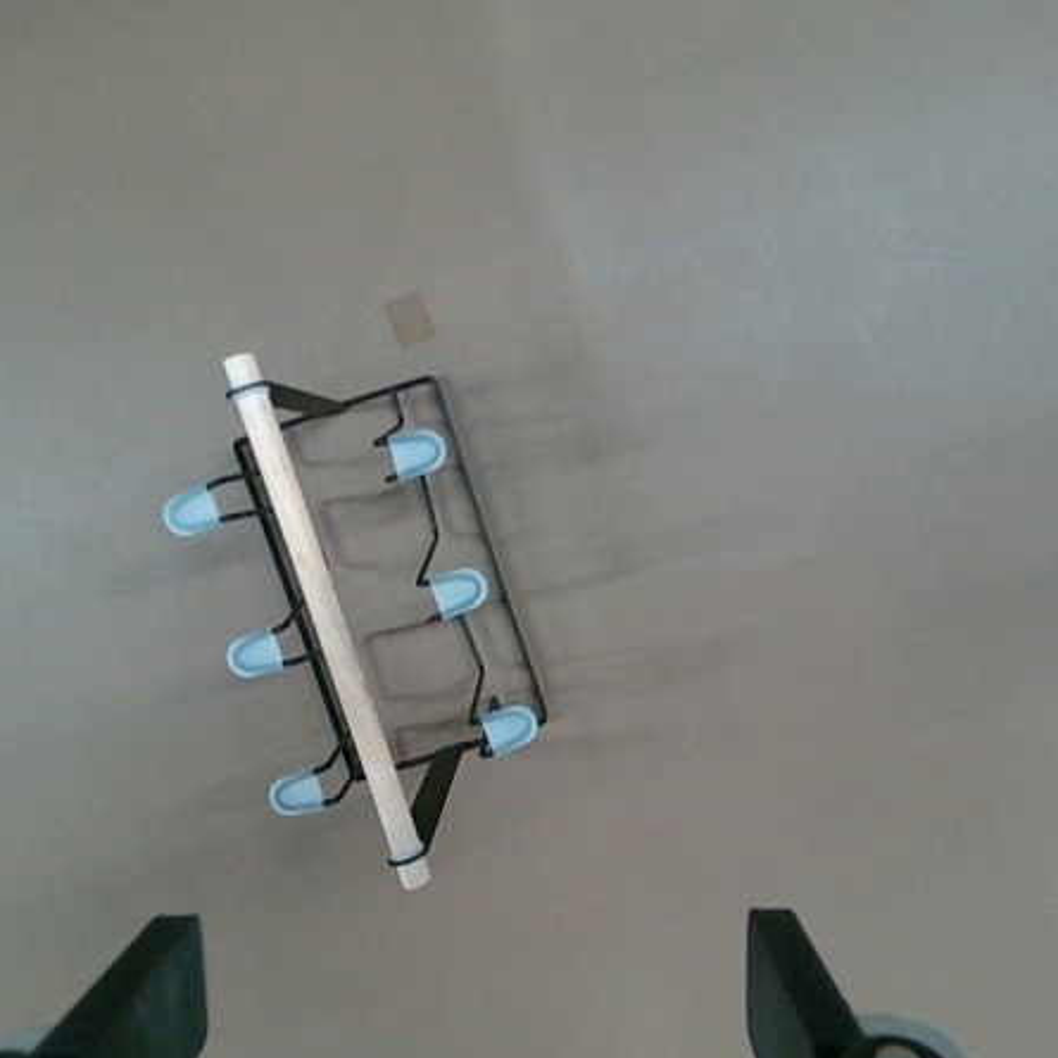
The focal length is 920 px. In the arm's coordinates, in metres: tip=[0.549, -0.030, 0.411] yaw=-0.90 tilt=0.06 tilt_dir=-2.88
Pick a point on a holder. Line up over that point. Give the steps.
Holder: pixel (322, 628)
Where the gripper would land: (538, 583)
Error right in the image ≈ -0.090 m
Error up in the image ≈ 0.007 m (measured parallel to the ground, though from here the point appears below the landing spot)
Image right, in the arm's axes = (cos(yaw), sin(yaw)) = (cos(-0.90), sin(-0.90)) = (0.622, -0.783)
Image up, in the arm's axes = (-sin(yaw), cos(yaw)) = (0.783, 0.622)
Move = error right × image right + error up × image up = -0.090 × (0.622, -0.783) + 0.007 × (0.783, 0.622) = (-0.050, 0.075) m
Goal = tip + move = (0.549, -0.030) + (-0.050, 0.075) = (0.499, 0.045) m
Distance to move = √((-0.050)² + 0.075²) = 0.090 m
Lined up before moving (within 0.02 m)? 0.090 ≥ 0.02, so no
